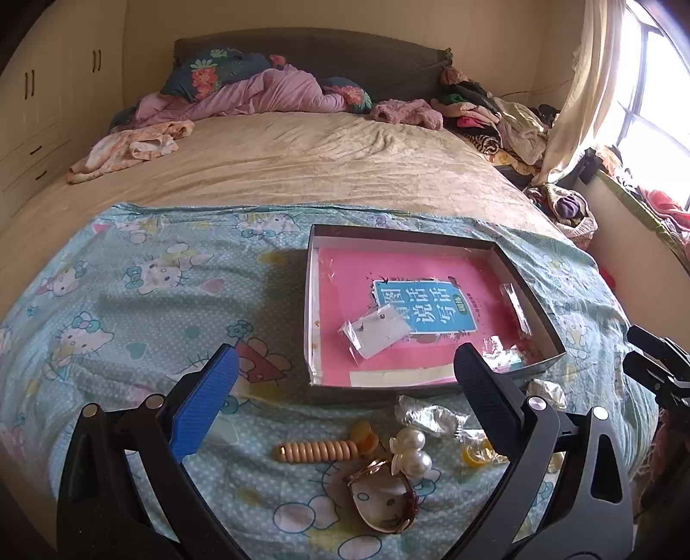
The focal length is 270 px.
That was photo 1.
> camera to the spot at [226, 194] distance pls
0.458 m
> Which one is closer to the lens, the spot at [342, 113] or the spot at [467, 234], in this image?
The spot at [467, 234]
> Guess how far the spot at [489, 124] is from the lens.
1.297 m
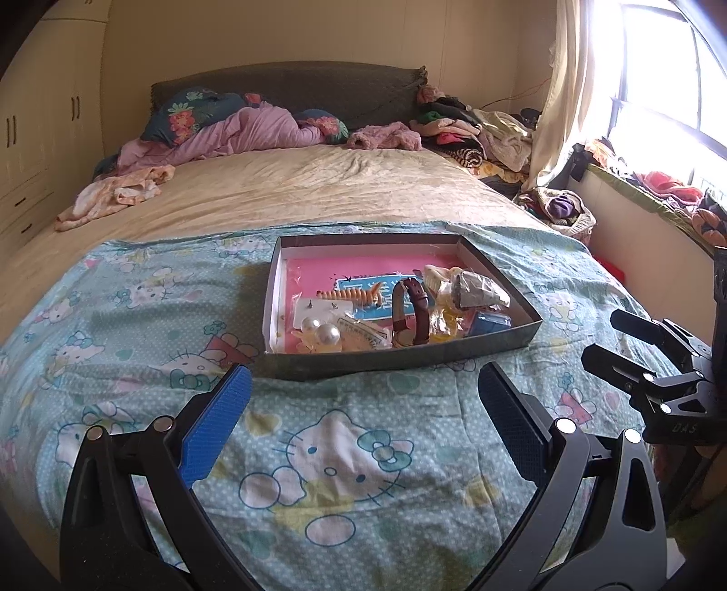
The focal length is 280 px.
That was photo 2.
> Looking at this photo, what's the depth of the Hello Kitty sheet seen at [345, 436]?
0.205 m
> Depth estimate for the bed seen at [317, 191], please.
0.688 m
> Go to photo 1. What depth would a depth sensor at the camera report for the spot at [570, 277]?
0.420 m
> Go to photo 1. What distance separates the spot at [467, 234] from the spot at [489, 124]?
1.391 m
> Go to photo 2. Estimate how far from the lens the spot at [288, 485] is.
0.167 m
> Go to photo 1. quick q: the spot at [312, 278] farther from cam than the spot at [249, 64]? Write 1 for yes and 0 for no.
0
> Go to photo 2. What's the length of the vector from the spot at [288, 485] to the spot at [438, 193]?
0.801 m
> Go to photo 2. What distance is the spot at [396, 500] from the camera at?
0.166 m
